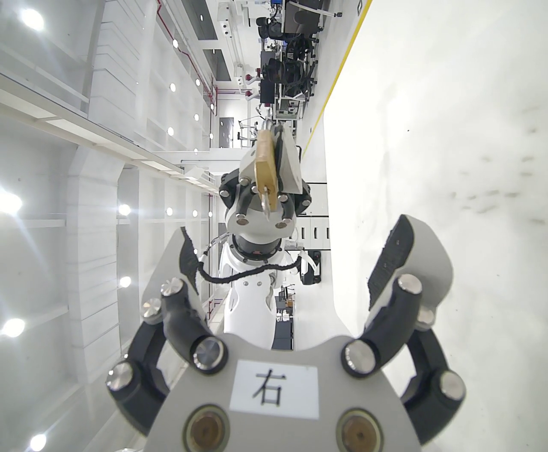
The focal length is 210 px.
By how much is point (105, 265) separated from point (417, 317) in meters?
3.973

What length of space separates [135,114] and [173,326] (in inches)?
177.01

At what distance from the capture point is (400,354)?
0.269 m

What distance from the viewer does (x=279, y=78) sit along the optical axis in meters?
3.702

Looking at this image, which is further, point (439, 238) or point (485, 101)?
point (439, 238)

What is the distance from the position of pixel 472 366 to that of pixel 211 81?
21.520ft

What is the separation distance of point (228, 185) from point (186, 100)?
568.7 centimetres

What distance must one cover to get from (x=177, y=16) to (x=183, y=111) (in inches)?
76.92

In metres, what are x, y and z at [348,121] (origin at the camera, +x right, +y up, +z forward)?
(0.159, 0.187, 0.405)

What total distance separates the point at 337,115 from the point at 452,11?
32.7 centimetres

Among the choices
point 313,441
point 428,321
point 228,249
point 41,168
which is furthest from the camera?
point 41,168

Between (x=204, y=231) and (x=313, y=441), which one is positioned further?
(x=204, y=231)

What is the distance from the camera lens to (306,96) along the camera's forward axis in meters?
3.886

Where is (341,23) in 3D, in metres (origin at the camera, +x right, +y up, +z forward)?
(0.794, 2.070, 2.107)

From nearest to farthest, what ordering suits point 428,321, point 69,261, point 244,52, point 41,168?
point 428,321
point 41,168
point 69,261
point 244,52

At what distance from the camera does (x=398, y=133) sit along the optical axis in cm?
24.7

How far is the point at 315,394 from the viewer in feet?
0.166

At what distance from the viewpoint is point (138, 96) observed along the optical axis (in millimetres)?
3525

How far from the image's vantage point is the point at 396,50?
0.235 m

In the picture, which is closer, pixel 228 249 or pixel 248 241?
pixel 248 241

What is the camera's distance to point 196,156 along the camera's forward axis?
14.631 ft

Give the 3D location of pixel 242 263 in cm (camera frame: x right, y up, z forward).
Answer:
(-3.3, -6.2, 27.2)

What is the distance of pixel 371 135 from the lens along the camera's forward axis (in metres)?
0.315
